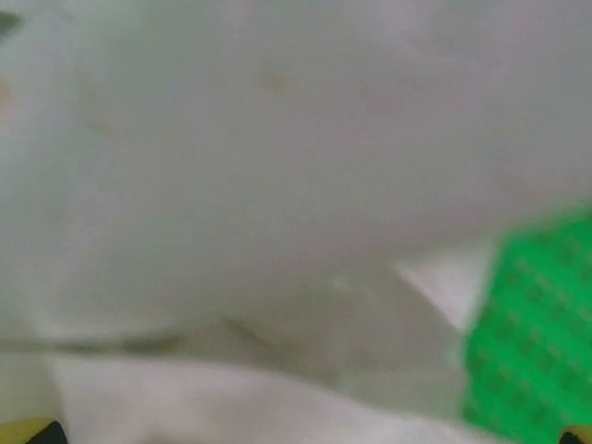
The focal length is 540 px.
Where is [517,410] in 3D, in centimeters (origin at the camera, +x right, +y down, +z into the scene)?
(5.6, 4.8, 13.3)

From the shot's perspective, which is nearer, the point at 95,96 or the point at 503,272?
the point at 95,96

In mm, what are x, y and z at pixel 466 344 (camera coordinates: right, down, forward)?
(43, 31, 133)

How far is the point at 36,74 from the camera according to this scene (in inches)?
3.83

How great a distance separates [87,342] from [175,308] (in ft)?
0.05

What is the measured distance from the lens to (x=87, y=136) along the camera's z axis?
9.6 cm

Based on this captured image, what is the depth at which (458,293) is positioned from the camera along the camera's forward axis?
0.377ft

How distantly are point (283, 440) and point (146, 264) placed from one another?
0.04 m

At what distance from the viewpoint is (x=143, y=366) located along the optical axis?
89 mm

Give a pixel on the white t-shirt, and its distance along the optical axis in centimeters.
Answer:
(287,165), 8.8 centimeters

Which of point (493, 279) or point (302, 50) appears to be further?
point (493, 279)

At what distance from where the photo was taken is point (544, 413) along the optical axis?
0.13 metres

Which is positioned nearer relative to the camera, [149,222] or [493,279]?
[149,222]

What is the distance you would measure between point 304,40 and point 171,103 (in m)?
0.03

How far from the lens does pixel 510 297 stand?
0.13m

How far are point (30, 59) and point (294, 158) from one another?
0.05 m

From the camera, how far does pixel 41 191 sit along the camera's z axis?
93mm

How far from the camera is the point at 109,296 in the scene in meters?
0.09
